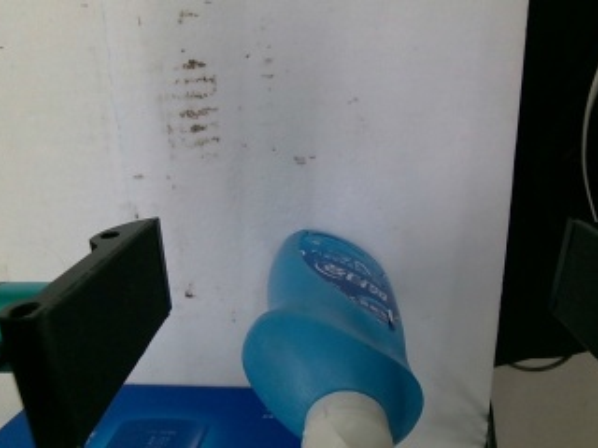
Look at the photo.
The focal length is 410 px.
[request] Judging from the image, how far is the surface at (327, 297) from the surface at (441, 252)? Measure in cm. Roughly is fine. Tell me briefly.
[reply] Around 15 cm, point to point.
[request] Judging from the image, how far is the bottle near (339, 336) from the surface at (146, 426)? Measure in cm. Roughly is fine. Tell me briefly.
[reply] Around 22 cm, point to point.
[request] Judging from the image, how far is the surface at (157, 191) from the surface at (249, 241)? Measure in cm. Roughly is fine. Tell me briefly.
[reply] Around 8 cm, point to point.
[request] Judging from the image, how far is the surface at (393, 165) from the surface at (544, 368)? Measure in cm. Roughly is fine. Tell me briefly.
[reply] Around 110 cm, point to point.
